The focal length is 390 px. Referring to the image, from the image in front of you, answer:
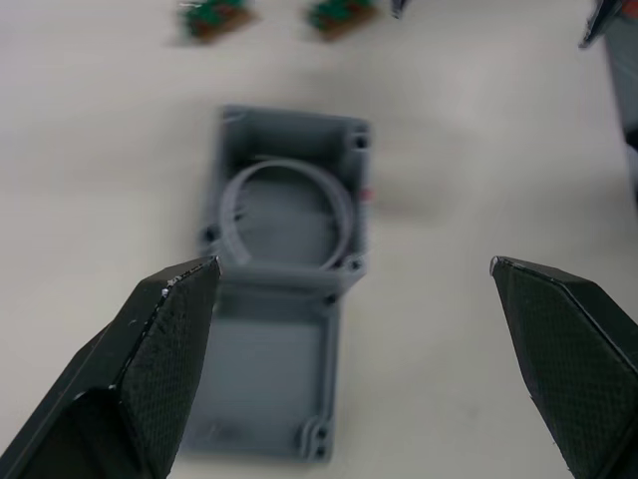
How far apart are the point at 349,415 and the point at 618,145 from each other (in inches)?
9.77

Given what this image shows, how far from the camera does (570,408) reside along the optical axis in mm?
70

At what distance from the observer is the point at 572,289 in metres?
0.07

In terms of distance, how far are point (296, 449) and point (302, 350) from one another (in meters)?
0.04

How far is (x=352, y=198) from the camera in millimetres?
205

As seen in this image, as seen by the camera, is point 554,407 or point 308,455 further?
point 308,455

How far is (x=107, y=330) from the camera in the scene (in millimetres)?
63

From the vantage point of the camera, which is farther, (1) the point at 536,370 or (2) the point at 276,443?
(2) the point at 276,443

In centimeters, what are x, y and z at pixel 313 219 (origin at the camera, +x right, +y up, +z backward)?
(-0.3, 1.0, -21.1)

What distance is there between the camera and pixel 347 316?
0.20 meters

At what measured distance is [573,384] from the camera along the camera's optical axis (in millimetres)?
69

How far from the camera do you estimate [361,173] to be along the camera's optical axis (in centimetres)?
19.2

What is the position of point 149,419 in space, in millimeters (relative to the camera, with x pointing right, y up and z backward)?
(-27, -29, -63)

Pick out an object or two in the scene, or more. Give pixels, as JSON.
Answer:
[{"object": "shallow square grey lid", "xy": [264, 384]}]

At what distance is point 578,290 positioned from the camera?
0.238 feet

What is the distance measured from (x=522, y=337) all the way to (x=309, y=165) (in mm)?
154

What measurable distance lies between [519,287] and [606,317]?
0.02 m

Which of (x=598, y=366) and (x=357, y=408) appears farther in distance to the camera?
(x=357, y=408)
